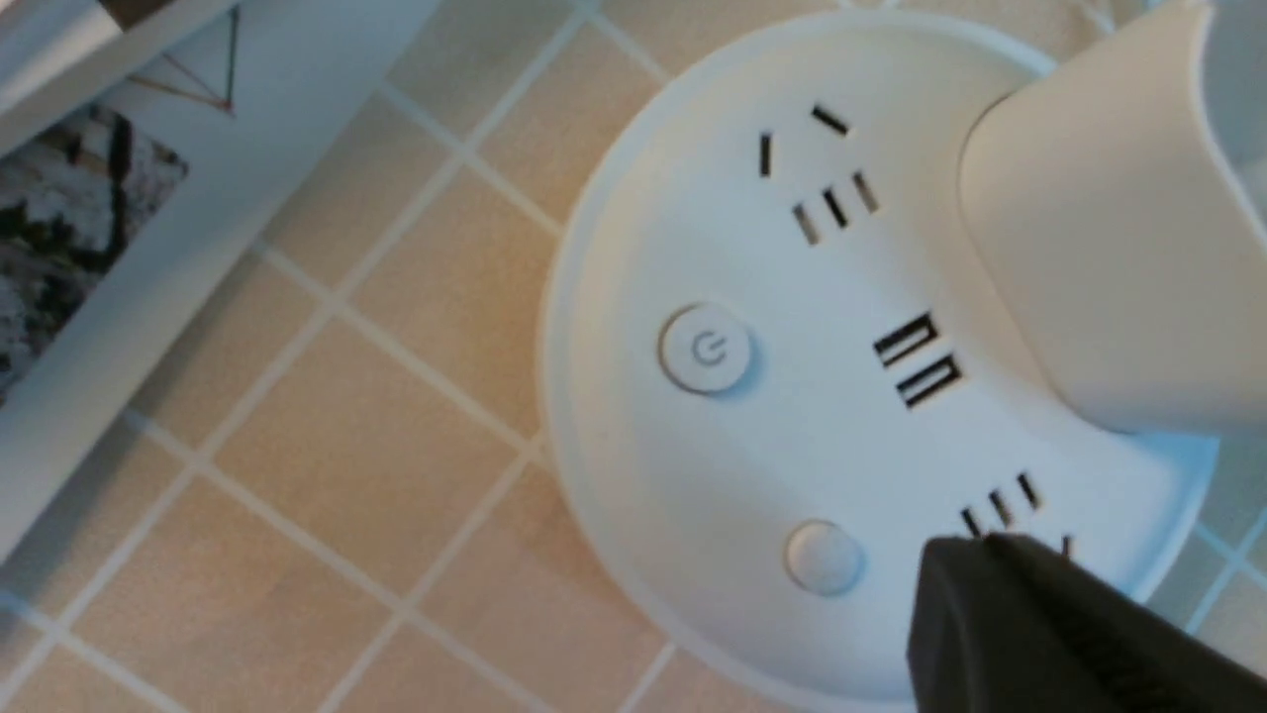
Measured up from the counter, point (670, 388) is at 1.3in.
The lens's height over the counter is 7.1in.
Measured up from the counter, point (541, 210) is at 0.0in.
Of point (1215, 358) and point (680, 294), point (680, 294) is lower.
